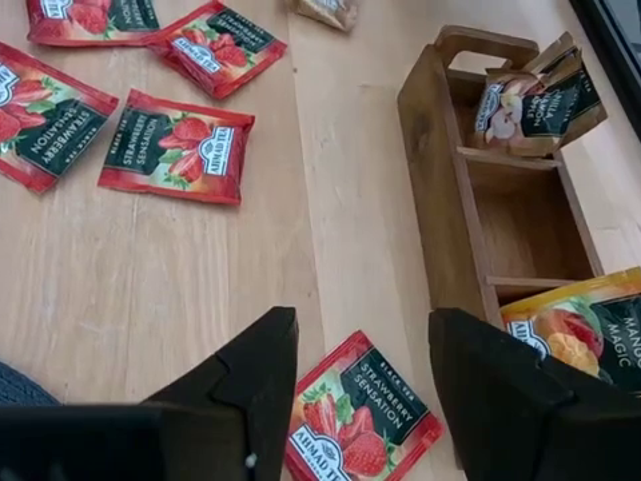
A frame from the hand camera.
Q1. What's the along-axis gap between the gripper tips and the red sachet at (359, 421)?
[a] 1.3 cm [b] 0.6 cm [c] 6.4 cm [d] 2.9 cm
A1. [c] 6.4 cm

Q2. Please tell me how far I should go up or down in the gripper's own frame to center on the red sachet at (359, 421).
[a] 9.5 cm down [b] 9.5 cm up
A2. [a] 9.5 cm down

